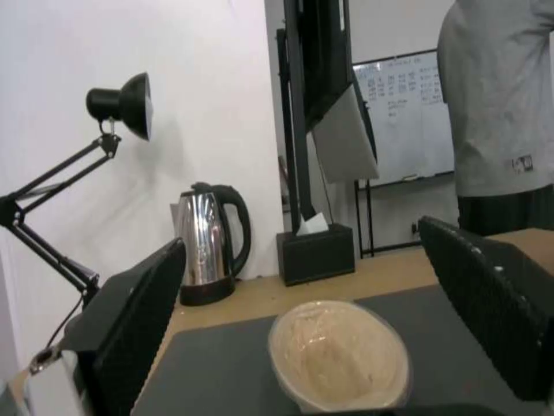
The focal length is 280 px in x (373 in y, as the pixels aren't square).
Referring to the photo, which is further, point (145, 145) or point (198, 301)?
point (145, 145)

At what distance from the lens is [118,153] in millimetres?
832

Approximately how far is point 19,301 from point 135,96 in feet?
2.12

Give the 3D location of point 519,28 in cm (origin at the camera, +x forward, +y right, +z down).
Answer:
(101.6, 88.7, -50.4)

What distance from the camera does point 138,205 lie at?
84.5cm

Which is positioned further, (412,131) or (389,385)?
(412,131)

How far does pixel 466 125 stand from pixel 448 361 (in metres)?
1.06

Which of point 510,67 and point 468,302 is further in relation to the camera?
point 510,67

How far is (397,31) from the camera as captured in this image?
2.78 m

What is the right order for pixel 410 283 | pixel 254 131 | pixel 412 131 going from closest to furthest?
pixel 410 283 < pixel 254 131 < pixel 412 131

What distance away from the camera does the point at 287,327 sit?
1.299ft

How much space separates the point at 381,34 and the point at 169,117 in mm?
2625

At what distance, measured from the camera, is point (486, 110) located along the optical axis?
110.9 cm

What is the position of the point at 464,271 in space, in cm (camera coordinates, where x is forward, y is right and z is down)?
(9.6, 6.5, 1.5)

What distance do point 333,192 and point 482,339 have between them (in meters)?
2.96

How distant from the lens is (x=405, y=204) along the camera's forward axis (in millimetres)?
3171

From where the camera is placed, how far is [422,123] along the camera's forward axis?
2.69 meters

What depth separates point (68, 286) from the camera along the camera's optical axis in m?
0.85

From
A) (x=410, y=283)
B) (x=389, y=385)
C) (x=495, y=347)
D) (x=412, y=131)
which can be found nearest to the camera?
(x=495, y=347)

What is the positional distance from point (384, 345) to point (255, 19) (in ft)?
2.46

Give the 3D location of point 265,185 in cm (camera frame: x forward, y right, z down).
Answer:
(85.6, -3.0, -6.0)

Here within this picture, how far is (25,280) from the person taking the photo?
33.23 inches

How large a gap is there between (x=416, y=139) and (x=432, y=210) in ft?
2.26
